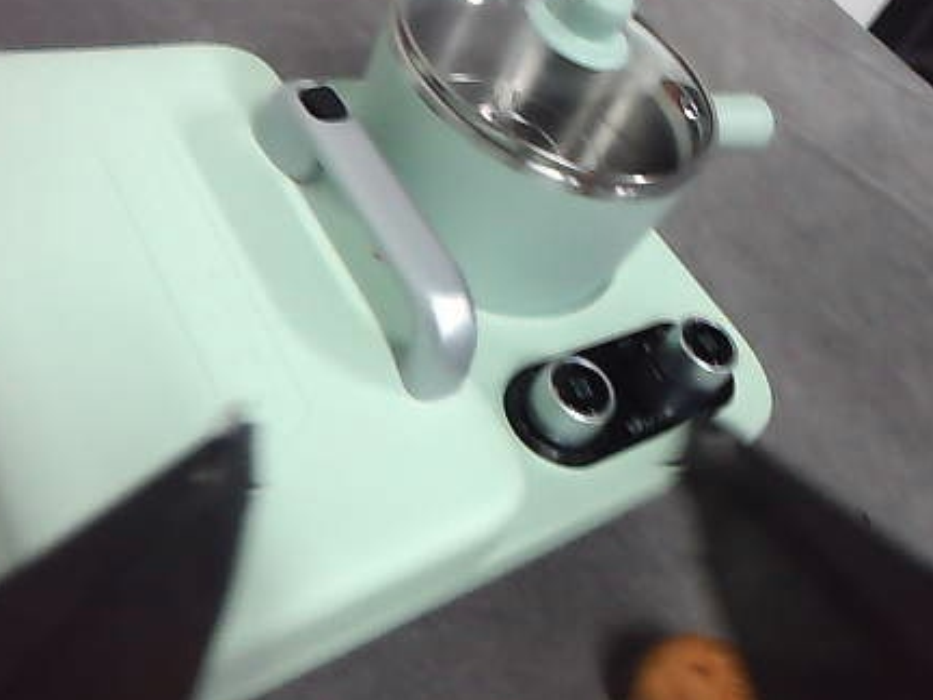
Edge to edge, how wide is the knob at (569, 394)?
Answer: 0.036 m or so.
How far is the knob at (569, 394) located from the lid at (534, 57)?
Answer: roughly 0.145 m
